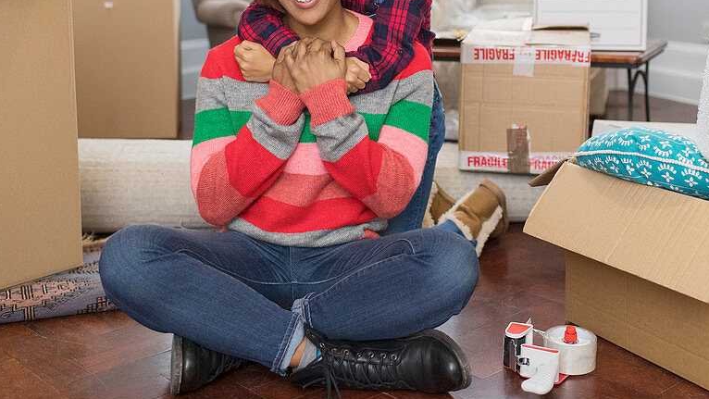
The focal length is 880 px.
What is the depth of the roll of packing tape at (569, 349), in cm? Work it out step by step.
Endpoints: (544, 346), (596, 346)
Actual size: about 9.4 cm
Apparent size = 596 - 544 = 52 px
Depth = focal length * actual size / apparent size = 880 * 9.4 / 52 = 159.1 cm
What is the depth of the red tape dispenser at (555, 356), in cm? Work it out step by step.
Endpoints: (503, 356), (596, 356)
Actual size: about 16.6 cm
Apparent size = 596 - 503 = 93 px
Depth = focal length * actual size / apparent size = 880 * 16.6 / 93 = 157.1 cm
